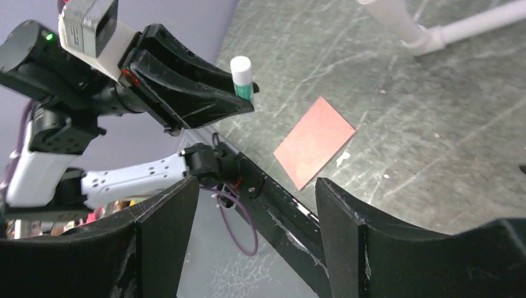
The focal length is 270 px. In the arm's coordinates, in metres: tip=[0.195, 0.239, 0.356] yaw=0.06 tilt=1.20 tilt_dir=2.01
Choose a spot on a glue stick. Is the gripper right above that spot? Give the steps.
Glue stick: pixel (240, 62)
Where the gripper would land: (429, 189)
Gap right in the picture ~ -0.076 m
Gap up in the picture ~ 0.117 m
Picture right, in the arm's axes = (cos(yaw), sin(yaw)) = (cos(0.06), sin(0.06)) = (0.998, 0.060)
Picture up, in the arm's axes = (-sin(yaw), cos(yaw)) = (-0.060, 0.998)
Move = gap right * picture right + gap up * picture up = -0.076 * (0.998, 0.060) + 0.117 * (-0.060, 0.998) = (-0.083, 0.112) m
Goal = tip + move = (0.195, 0.239) + (-0.083, 0.112) = (0.112, 0.351) m
Distance to move = sqrt((-0.083)**2 + 0.112**2) = 0.139 m
Lined up (within 0.02 m)? 0.139 >= 0.02, so no
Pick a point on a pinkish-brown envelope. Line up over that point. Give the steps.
Pinkish-brown envelope: pixel (322, 133)
Where the gripper would land: (429, 189)
Gap right in the picture ~ -0.175 m
Gap up in the picture ~ 0.112 m
Picture right, in the arm's axes = (cos(yaw), sin(yaw)) = (cos(0.06), sin(0.06)) = (0.998, 0.060)
Picture up, in the arm's axes = (-sin(yaw), cos(yaw)) = (-0.060, 0.998)
Move = gap right * picture right + gap up * picture up = -0.175 * (0.998, 0.060) + 0.112 * (-0.060, 0.998) = (-0.181, 0.101) m
Goal = tip + move = (0.195, 0.239) + (-0.181, 0.101) = (0.014, 0.340) m
Distance to move = sqrt((-0.181)**2 + 0.101**2) = 0.207 m
Lined up before moving (within 0.02 m)? 0.207 >= 0.02, so no
